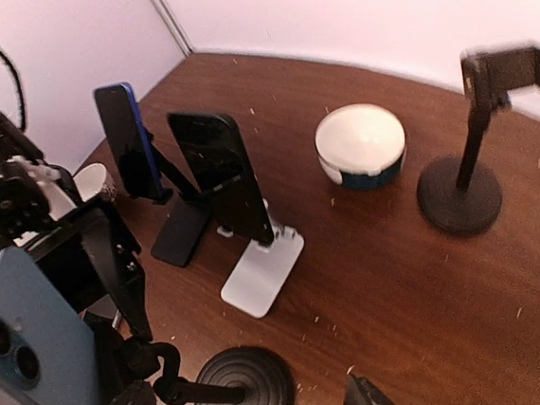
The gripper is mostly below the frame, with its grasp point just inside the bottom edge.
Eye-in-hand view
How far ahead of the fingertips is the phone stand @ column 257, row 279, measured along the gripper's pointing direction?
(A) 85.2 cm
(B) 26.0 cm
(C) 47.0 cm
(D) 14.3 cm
(B) 26.0 cm
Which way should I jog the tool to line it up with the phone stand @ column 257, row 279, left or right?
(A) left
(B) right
(B) right
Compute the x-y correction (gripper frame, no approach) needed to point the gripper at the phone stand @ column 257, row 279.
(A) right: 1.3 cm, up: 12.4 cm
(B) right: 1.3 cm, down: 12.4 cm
(B) right: 1.3 cm, down: 12.4 cm
